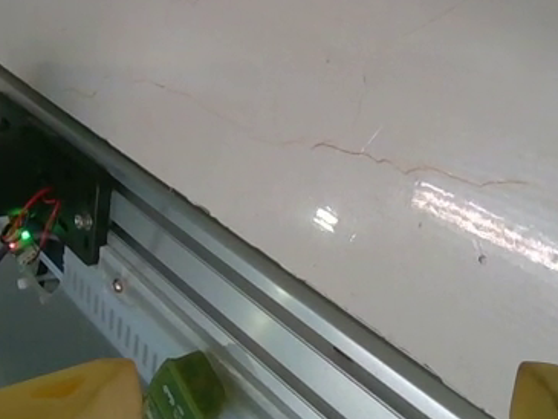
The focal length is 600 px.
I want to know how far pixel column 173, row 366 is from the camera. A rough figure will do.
About 13 inches.
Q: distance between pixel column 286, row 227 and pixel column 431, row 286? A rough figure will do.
About 3 inches.
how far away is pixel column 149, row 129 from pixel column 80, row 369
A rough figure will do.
About 11 inches.
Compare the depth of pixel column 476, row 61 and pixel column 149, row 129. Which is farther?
Pixel column 149, row 129.
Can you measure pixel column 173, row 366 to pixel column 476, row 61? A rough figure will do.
About 9 inches.
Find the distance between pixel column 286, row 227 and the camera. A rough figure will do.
About 11 inches.
